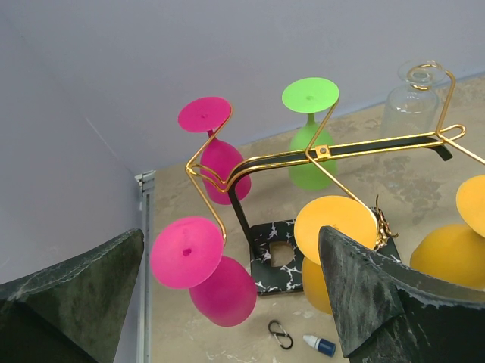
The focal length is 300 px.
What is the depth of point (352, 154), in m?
0.339
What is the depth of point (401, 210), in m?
0.578
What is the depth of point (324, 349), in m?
0.455
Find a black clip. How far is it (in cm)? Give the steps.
Location: (276, 334)
Edges: (270, 321), (290, 347)
Span in the image = √((290 - 270)² + (347 - 321)²) = 33 px
Physical span ≈ 5.2 cm
Depth = focal length × physical span / span in the image = 300 × 5.2 / 33 = 47.3 cm
